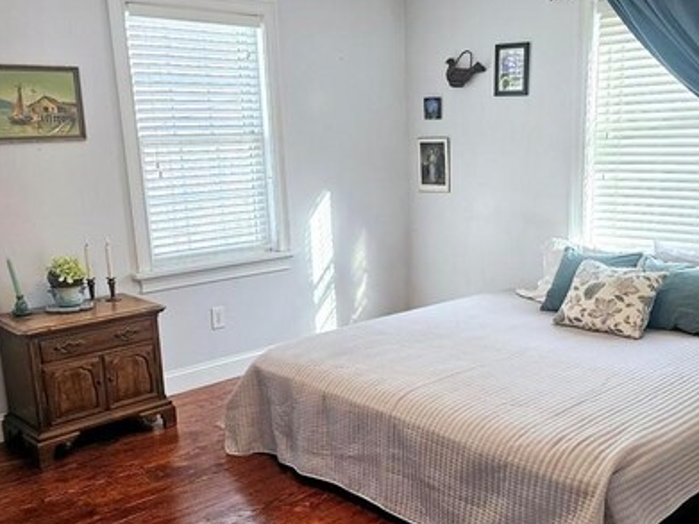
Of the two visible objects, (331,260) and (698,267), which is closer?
(698,267)

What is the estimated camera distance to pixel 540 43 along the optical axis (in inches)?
165

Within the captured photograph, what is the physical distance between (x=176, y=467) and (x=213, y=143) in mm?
1885

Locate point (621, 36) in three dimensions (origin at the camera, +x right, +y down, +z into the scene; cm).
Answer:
(143, -118, 380)

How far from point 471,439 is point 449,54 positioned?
3113 mm

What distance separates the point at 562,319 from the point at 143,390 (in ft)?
6.78

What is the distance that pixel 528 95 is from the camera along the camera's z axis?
4283 mm

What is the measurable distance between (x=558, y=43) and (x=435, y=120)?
104 centimetres

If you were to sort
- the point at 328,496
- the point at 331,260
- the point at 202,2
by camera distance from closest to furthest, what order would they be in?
the point at 328,496 → the point at 202,2 → the point at 331,260

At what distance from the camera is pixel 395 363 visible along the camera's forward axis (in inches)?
114

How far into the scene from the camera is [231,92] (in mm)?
4285

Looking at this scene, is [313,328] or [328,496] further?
[313,328]

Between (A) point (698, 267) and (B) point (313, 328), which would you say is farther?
(B) point (313, 328)

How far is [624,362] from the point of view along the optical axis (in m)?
2.77

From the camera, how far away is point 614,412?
2.26 meters

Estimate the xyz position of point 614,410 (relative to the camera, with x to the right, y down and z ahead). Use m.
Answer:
(0.87, 0.49, 2.28)

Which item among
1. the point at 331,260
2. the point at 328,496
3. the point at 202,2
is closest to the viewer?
the point at 328,496

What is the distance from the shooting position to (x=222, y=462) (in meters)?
3.24

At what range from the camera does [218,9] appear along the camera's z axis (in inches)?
163

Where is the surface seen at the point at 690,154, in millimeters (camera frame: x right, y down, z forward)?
(1718, -539, 3559)

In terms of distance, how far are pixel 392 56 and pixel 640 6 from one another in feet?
5.88

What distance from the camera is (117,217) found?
153 inches

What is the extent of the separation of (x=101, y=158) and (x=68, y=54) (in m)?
0.50
